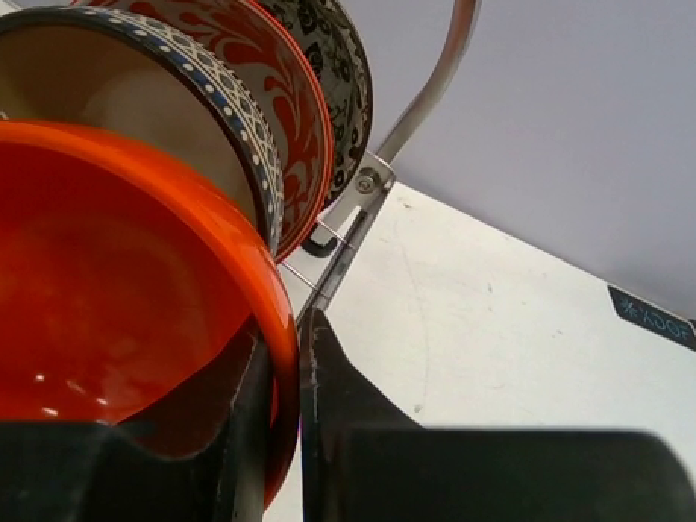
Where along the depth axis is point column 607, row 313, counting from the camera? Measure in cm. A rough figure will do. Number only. 49
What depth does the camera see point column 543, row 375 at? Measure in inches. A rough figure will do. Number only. 16
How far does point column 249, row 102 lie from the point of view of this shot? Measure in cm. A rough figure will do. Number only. 17
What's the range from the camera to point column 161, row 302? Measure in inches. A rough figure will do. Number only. 7
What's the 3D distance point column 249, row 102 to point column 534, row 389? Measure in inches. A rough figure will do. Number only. 11
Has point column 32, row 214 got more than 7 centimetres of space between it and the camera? yes
